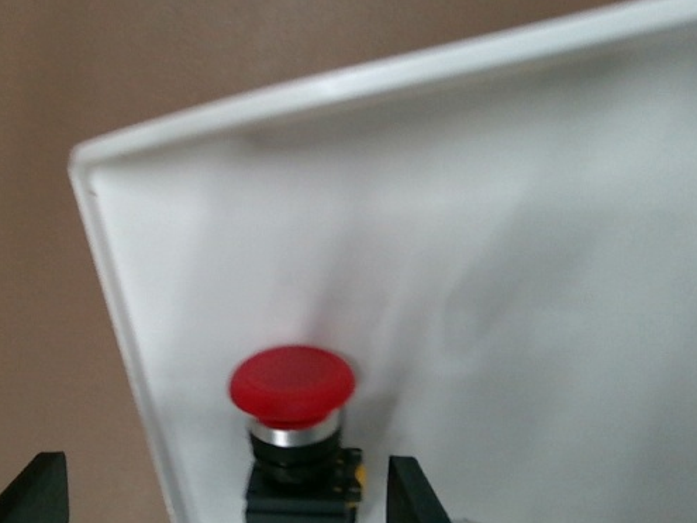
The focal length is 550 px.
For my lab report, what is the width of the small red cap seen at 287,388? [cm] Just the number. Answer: 4.0
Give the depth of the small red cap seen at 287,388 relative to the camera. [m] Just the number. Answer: 0.175
